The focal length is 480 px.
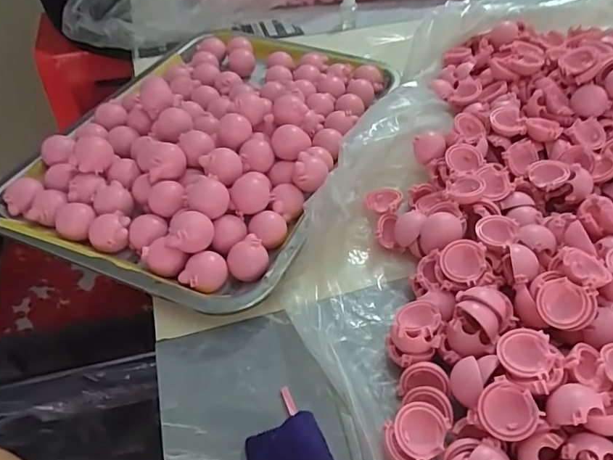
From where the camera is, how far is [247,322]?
13.21 inches

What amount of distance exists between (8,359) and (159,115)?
0.798 m

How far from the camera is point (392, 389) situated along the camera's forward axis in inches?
11.61

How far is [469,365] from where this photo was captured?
271mm

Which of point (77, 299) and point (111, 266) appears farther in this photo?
point (77, 299)

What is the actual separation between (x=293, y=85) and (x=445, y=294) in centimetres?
25.8

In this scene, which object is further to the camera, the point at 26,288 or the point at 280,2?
the point at 26,288

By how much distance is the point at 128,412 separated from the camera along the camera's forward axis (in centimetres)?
97.7

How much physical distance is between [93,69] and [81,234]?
992 millimetres

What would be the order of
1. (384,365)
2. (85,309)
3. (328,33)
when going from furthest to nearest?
(85,309), (328,33), (384,365)

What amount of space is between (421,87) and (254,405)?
31.3cm

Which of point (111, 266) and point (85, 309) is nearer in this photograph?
point (111, 266)

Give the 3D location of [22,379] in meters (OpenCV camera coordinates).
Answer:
(-0.556, 0.294, 0.976)

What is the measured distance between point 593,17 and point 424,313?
0.399m

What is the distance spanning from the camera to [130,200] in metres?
0.392

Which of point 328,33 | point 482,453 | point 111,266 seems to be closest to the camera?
point 482,453

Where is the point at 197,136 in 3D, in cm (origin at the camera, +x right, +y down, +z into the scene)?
(-8.8, -7.6, 40.3)

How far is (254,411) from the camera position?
0.961 feet

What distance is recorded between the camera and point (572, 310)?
0.276 m

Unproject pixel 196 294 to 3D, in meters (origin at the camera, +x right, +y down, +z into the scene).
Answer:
(-0.075, 0.044, 0.332)

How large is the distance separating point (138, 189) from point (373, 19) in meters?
0.423

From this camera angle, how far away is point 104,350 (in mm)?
1003

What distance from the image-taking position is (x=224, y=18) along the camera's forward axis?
2.100ft
